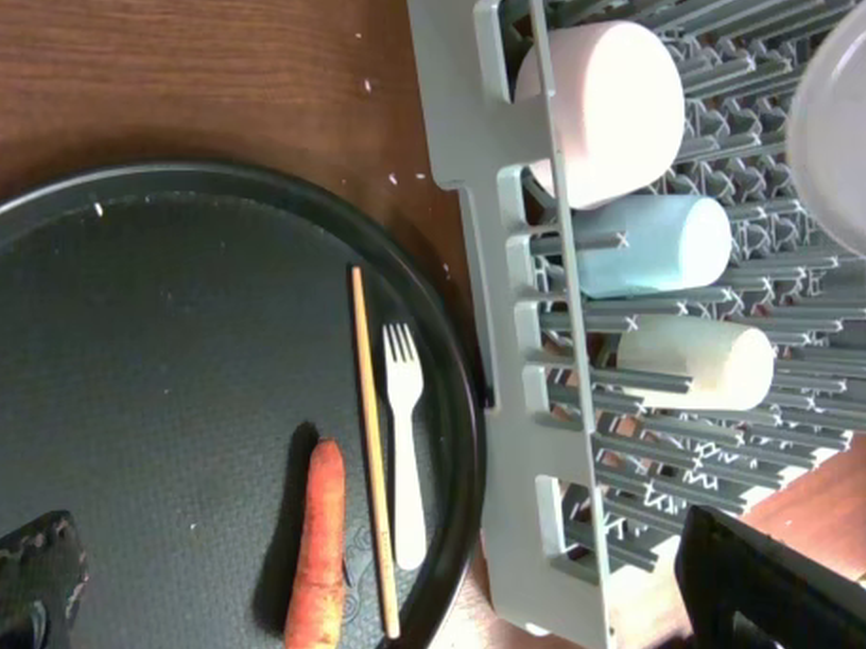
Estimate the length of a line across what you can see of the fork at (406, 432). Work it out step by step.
Physical span ≈ 16.0 cm
Edge pixels: (402, 324), (412, 567)
Span in the image = √((412 - 402)² + (567 - 324)²) = 243 px
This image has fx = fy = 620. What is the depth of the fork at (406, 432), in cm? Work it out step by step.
Depth = focal length × physical span / span in the image = 620 × 16.0 / 243 = 40.8 cm
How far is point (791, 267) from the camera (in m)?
0.547
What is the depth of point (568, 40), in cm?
36.5
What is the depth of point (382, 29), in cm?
39.0
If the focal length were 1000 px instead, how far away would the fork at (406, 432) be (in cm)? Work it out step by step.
Depth = focal length × physical span / span in the image = 1000 × 16.0 / 243 = 65.8 cm
